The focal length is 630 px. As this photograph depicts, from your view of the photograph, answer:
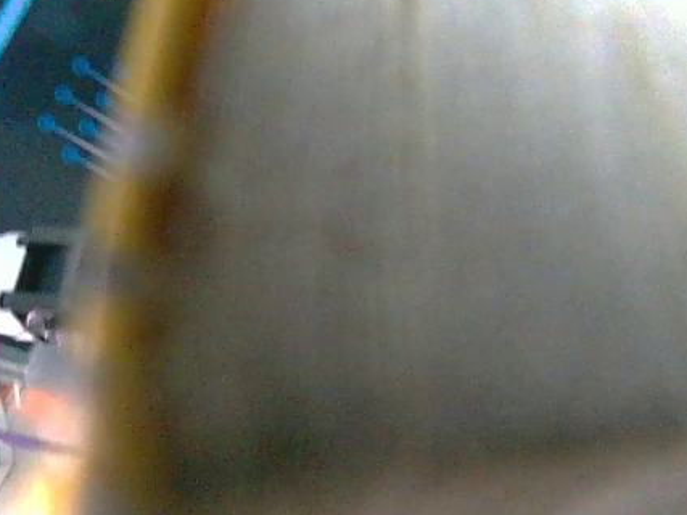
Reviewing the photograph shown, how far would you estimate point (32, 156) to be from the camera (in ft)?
2.27

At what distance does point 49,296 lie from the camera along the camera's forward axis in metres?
0.41

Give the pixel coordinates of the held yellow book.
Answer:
[441, 221]

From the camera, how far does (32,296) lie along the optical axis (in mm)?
410

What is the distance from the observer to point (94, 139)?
71.4 centimetres

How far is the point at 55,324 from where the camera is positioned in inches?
16.32

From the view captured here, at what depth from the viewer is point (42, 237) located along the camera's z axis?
17.01 inches

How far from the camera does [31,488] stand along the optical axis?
63.9 centimetres
